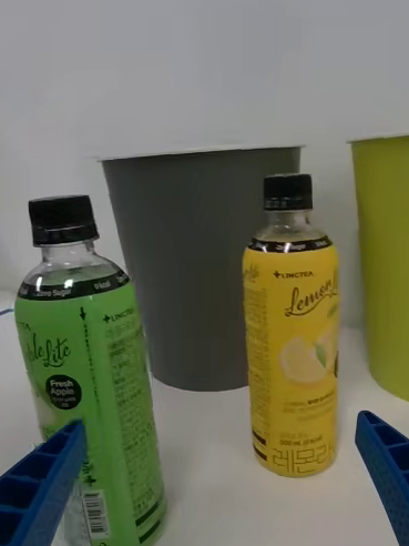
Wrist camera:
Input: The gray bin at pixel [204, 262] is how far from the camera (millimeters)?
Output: 383mm
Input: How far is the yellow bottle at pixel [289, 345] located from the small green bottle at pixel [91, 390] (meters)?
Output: 0.124m
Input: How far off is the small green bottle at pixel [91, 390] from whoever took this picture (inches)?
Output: 8.3in
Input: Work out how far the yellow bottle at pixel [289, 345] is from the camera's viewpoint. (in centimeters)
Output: 26.9cm
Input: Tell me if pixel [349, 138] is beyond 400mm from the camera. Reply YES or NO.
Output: YES
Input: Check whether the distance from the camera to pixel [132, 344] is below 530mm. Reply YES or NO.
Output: YES
